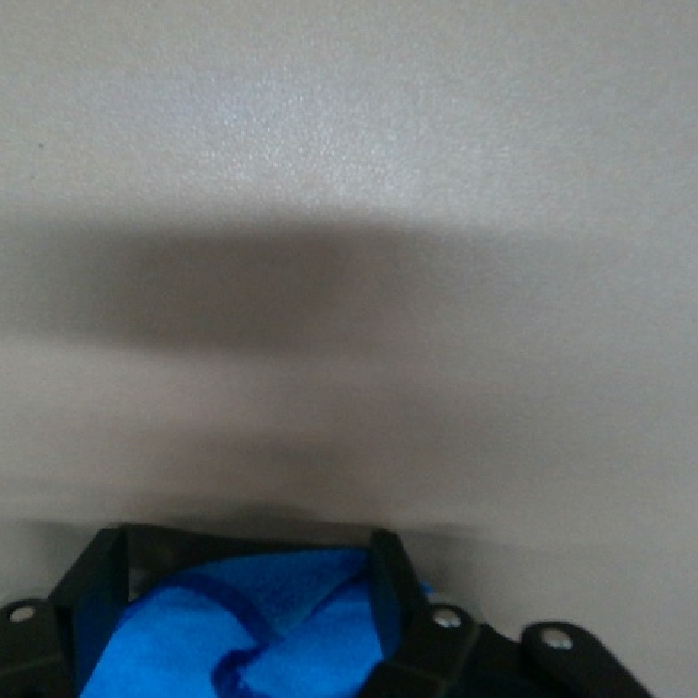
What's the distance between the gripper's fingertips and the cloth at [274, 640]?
23 millimeters

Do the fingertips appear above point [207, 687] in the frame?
yes

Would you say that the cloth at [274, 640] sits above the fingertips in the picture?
no

